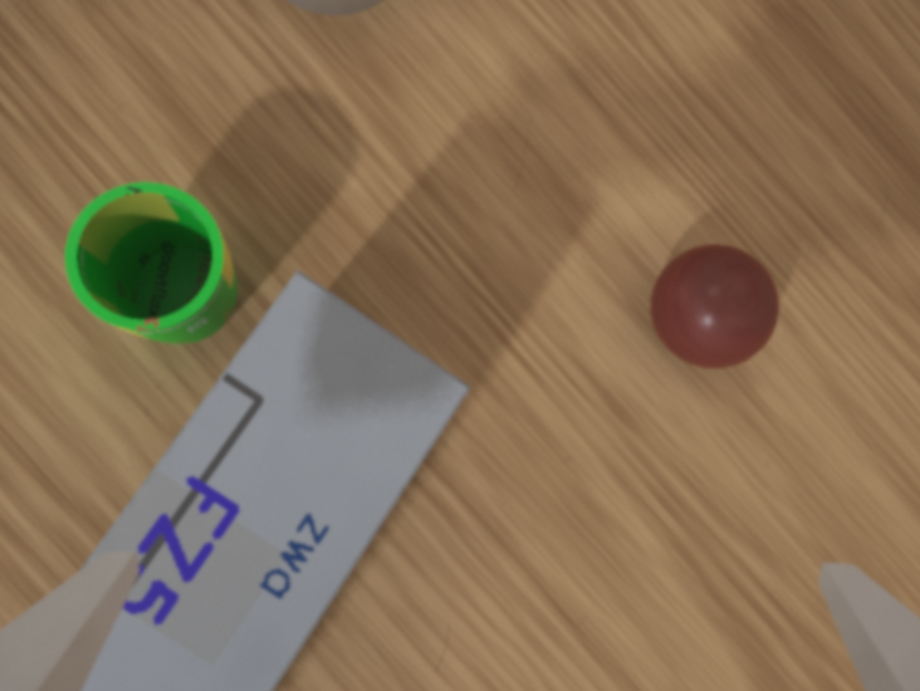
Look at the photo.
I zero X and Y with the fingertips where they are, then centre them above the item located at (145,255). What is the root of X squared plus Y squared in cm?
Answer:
~9cm
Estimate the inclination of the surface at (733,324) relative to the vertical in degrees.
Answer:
~65°
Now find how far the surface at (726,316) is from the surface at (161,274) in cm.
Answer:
~17cm
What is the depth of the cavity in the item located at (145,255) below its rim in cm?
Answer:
~6cm
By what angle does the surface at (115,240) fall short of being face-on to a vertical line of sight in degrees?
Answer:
~88°
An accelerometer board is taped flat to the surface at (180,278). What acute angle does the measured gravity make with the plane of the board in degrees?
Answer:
~90°
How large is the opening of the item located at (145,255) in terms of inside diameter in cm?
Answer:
~3cm
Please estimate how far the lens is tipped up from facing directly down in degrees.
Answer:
~10°
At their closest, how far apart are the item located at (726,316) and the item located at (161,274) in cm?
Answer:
~13cm
